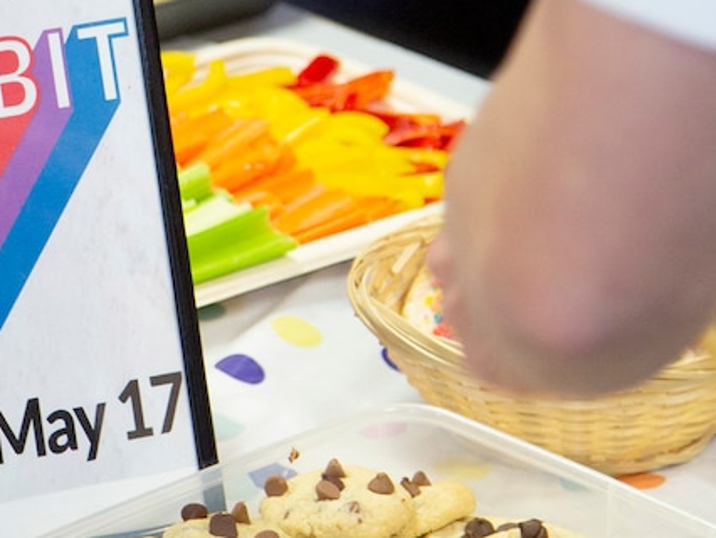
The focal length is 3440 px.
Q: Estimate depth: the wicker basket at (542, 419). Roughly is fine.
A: The depth is 160 centimeters.
